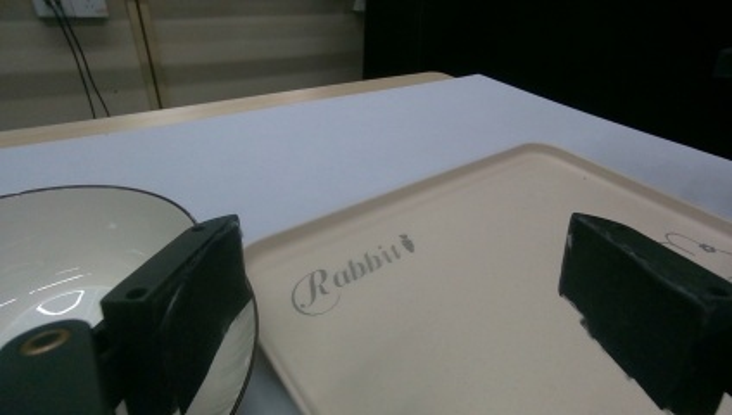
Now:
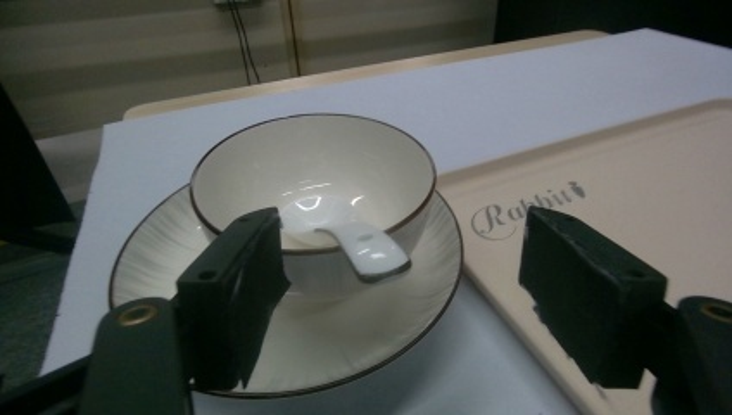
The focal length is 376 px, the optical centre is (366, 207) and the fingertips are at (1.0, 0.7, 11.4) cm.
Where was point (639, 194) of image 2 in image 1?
[464, 243]
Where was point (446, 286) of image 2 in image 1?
[232, 395]
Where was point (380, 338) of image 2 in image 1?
out of view
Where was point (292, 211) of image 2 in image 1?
[28, 323]
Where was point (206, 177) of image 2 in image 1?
out of view
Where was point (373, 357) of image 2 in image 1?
out of view
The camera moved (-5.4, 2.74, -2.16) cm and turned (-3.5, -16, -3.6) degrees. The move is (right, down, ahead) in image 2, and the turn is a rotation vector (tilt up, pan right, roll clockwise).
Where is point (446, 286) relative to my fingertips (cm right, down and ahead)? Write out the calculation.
Match in image 1: (232, 395)
Lens distortion: small
Corrected for the turn = (232, 395) rotated by (3.5, 16, 3.6) degrees = (334, 352)
Shift in x = 334 − 446 = -112 px
Pixels from centre = 334 − 366 = -32 px
Depth = (focal length × move right − pixels from centre × move ahead) ÷ shift = (376 × (-5.4) − (-32) × (-2.16)) ÷ (-112) = (-2030.4 − 69.12) ÷ (-112) = -2099.52 ÷ (-112) = 18.7 cm
Right of the camera = (x − centre x) × depth ÷ focal length = (446 − 366) × 18.7 ÷ 376 = 4.0 cm
Down from the camera = (y − centre y) × depth ÷ focal length = (286 − 207) × 18.7 ÷ 376 = 3.9 cm
Offset = (right, down, depth) − fingertips = (4.0, 3.9, 18.7) − (1.0, 0.7, 11.4) = (3.0, 3.2, 7.3) cm
Between the fingers? no
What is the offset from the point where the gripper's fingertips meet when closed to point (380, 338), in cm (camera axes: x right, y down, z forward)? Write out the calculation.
Match in image 1: out of view, so can't triangulate
Depth by eye ≈ 17.5 cm
Right of the camera = (x − centre x) × depth ÷ focal length = (380 − 366) × 17.5 ÷ 376 = 0.7 cm
Down from the camera = (y − centre y) × depth ÷ focal length = (338 − 207) × 17.5 ÷ 376 = 6.1 cm
Offset = (right, down, depth) − fingertips = (0.7, 6.1, 17.5) − (1.0, 0.7, 11.4) = (-0.3, 5.4, 6.1) cm
Between the fingers? no
